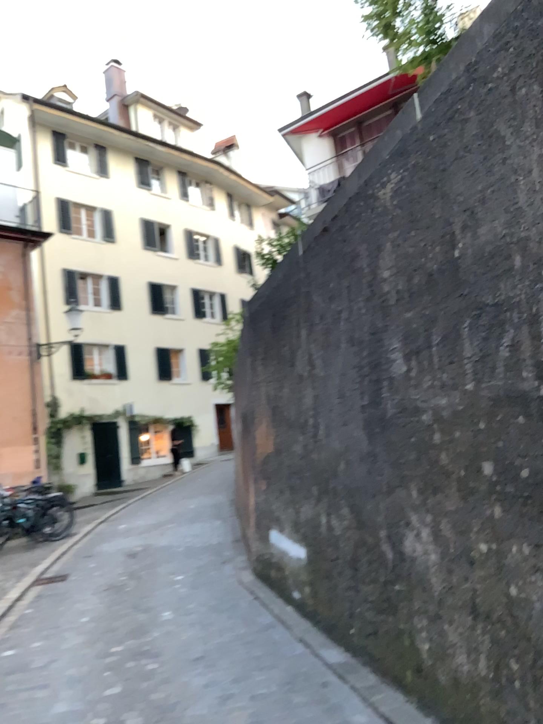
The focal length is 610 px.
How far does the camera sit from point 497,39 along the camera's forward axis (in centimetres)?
242

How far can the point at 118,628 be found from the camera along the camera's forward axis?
4746 millimetres

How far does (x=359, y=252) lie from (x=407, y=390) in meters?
1.01

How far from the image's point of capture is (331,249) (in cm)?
412

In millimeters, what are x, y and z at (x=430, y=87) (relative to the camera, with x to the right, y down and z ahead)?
(771, -1288, 2939)

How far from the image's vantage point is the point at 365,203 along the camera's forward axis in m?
3.63

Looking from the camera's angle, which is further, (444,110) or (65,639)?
(65,639)

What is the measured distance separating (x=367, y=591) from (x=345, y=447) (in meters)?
0.84

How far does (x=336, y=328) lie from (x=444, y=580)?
1.74 m

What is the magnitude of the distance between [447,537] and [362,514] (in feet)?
2.88

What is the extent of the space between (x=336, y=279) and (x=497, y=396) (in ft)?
5.84

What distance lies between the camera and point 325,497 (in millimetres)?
4043

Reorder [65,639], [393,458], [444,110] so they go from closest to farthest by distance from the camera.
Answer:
[444,110]
[393,458]
[65,639]

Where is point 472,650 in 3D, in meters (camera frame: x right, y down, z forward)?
(0.82, 1.21, 2.48)

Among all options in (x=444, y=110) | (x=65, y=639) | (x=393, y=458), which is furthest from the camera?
(x=65, y=639)

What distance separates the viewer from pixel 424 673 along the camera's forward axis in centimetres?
283

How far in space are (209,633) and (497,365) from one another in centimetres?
316

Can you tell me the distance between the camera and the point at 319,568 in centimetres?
414

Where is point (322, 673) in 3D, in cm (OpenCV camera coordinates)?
(31, 189, 360)

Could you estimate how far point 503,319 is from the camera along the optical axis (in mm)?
2379

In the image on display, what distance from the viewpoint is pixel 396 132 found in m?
3.24
